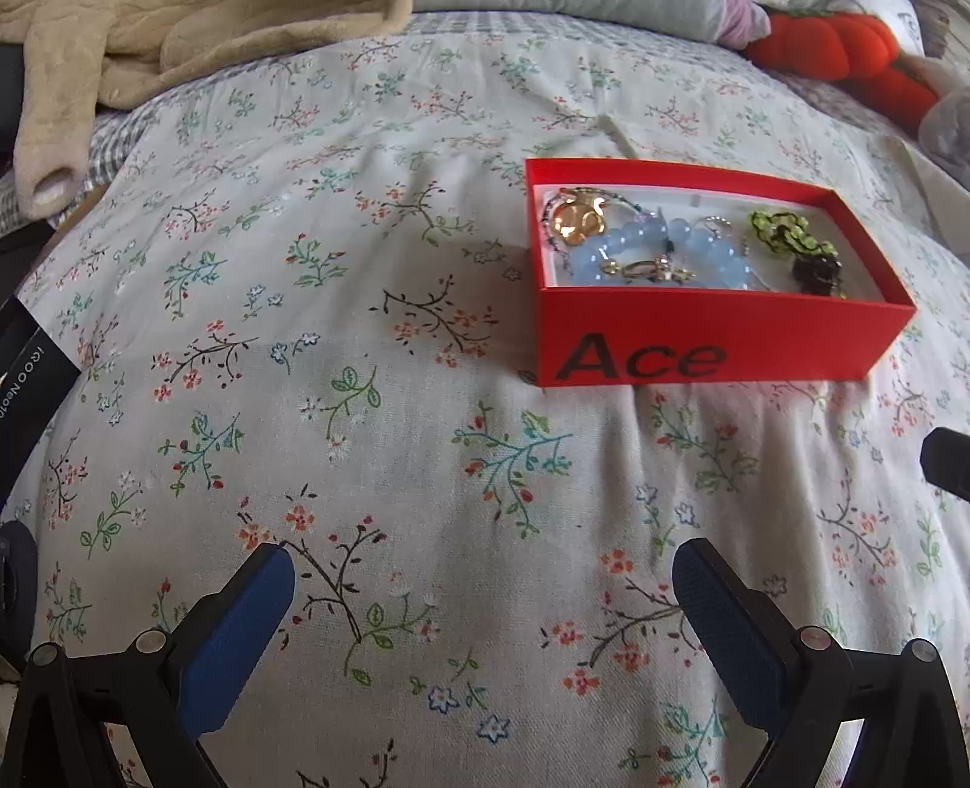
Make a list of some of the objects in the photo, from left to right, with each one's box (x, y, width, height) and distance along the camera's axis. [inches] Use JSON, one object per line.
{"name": "red box", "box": [526, 159, 390, 228], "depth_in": 6.3}
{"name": "gold jewelry", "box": [551, 188, 57, 58], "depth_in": 7.1}
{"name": "light blue bead bracelet", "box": [568, 209, 183, 80], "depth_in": 6.6}
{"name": "gold jewelry", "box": [600, 254, 97, 30], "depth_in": 6.7}

